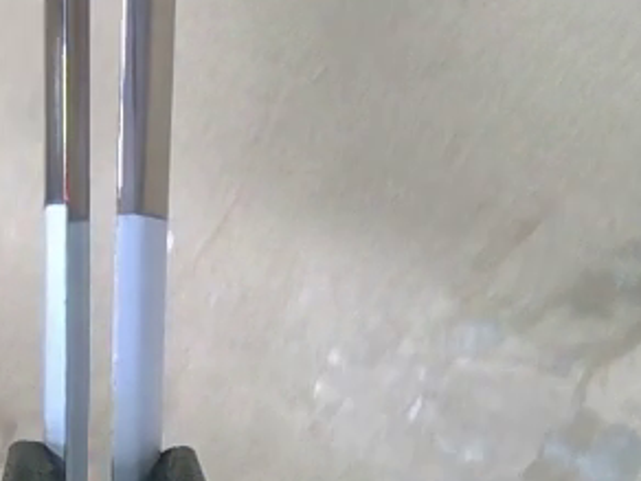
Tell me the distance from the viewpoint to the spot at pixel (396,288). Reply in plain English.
9.7 inches, roughly.
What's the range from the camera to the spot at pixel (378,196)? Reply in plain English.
The depth is 9.5 inches.
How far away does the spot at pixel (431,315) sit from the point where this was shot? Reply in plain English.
Close to 9.8 inches.
